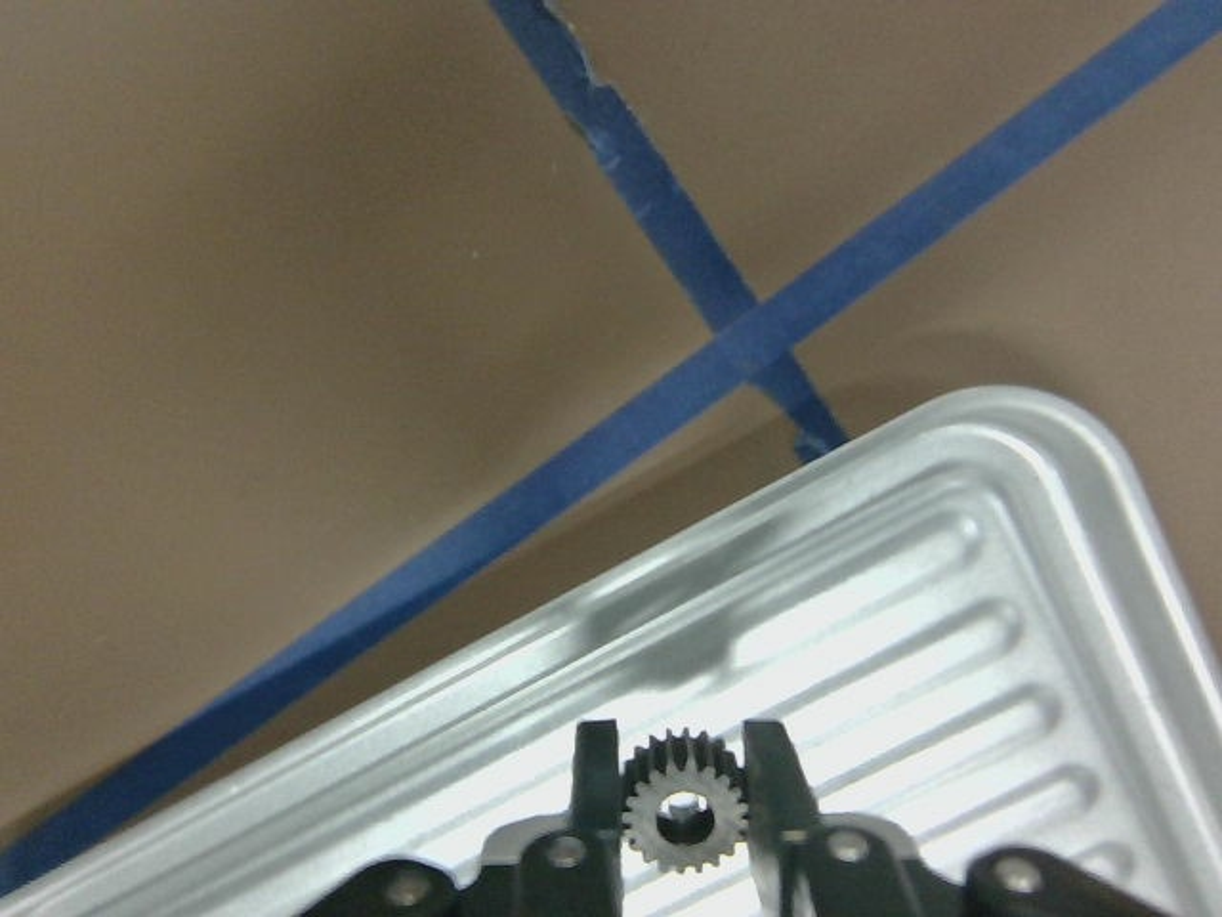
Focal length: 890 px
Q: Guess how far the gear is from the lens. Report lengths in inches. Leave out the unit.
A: 5.5
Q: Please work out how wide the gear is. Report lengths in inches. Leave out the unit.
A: 0.7
